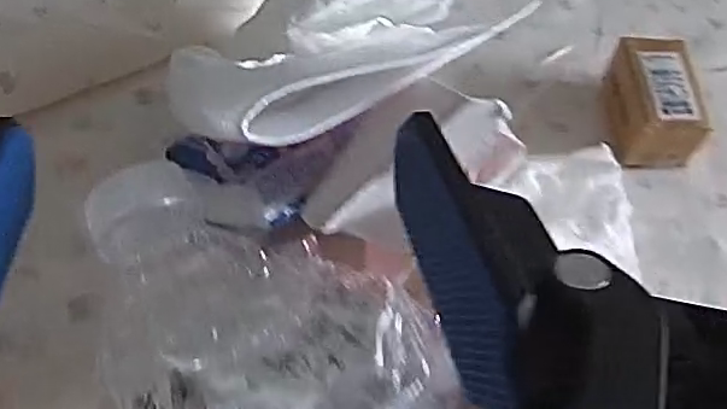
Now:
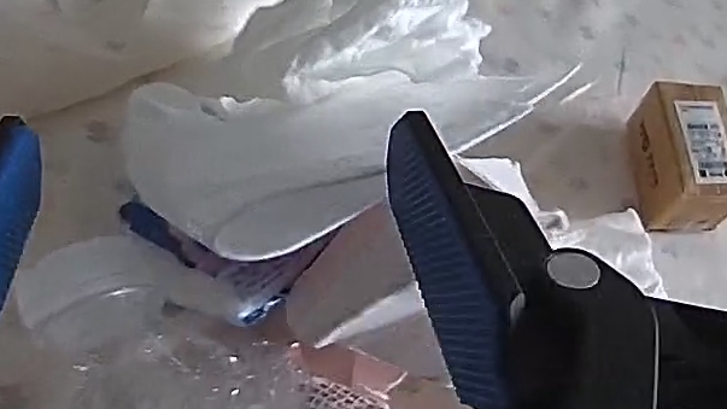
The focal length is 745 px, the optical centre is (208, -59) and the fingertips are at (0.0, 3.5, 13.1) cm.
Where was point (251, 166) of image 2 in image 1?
[269, 97]
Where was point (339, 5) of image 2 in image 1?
out of view
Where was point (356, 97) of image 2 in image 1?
[352, 46]
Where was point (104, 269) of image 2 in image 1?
[156, 187]
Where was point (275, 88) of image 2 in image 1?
[282, 41]
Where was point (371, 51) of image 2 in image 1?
[358, 5]
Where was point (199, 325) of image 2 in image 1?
[233, 231]
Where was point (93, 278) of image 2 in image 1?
[148, 192]
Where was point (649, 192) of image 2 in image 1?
[620, 132]
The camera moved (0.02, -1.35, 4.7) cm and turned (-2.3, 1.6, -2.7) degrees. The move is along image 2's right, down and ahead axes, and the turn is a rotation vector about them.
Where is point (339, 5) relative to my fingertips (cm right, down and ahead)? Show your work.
Same point in image 1: out of view, so can't triangulate
Depth ≈ 16.1 cm
Right of the camera = (x − centre x) × depth / focal length = (339 − 208) × 16.1 / 745 = 2.8 cm
Down from the camera = (y − centre y) × depth / focal length = (5 − (-59)) × 16.1 / 745 = 1.4 cm
Offset = (right, down, depth) − fingertips = (2.8, 1.4, 16.1) − (0.0, 3.5, 13.1) = (2.8, -2.1, 3.0) cm
If I closed now, would that point be between the fingertips? no
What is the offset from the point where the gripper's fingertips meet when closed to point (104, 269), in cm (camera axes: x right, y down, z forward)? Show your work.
Same point in image 1: (156, 187)
Lens distortion: too large to triangulate
Depth ≈ 15.3 cm
Right of the camera ≈ -2.3 cm
Down from the camera ≈ 7.3 cm
Offset = (right, down, depth) − fingertips = (-2.3, 7.3, 15.3) − (0.0, 3.5, 13.1) = (-2.3, 3.8, 2.2) cm
If I closed now, would that point be between the fingertips? no
